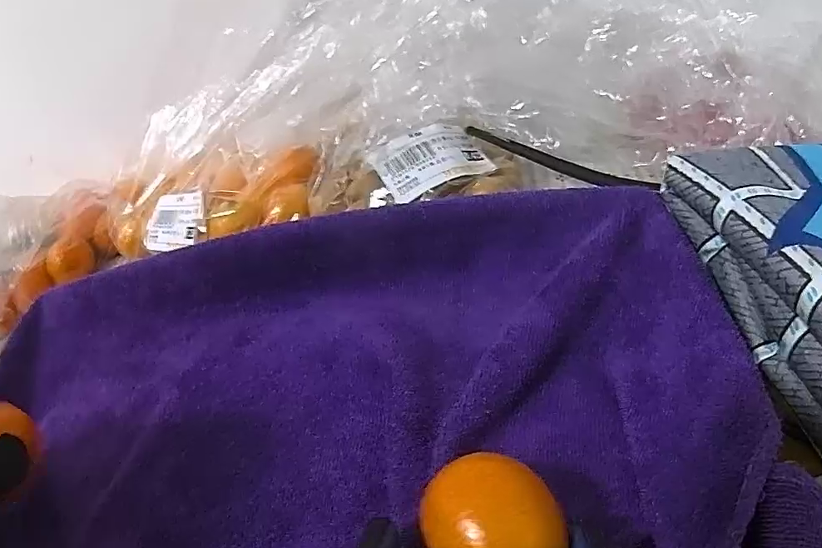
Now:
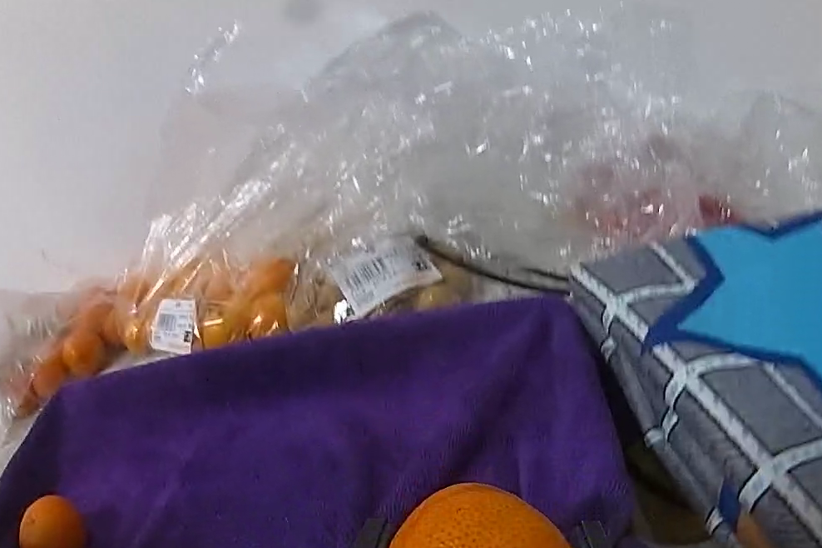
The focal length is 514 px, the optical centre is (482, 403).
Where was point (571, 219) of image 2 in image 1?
[642, 120]
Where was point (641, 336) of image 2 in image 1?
[767, 235]
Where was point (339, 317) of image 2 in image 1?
[376, 204]
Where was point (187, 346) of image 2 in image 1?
[190, 242]
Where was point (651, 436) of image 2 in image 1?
[760, 353]
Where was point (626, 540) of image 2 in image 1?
[781, 466]
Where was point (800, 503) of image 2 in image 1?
out of view
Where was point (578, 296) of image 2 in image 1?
[676, 190]
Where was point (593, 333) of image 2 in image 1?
[693, 232]
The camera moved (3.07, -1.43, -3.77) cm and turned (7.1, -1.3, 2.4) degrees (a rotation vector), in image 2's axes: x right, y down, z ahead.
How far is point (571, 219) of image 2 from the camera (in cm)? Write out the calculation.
In image 1: (642, 120)
Lens distortion: too large to triangulate
Depth by eye ~ 27.8 cm
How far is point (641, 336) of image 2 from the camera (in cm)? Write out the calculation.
In image 1: (767, 235)
Lens distortion: too large to triangulate
Depth by eye ~ 17.3 cm
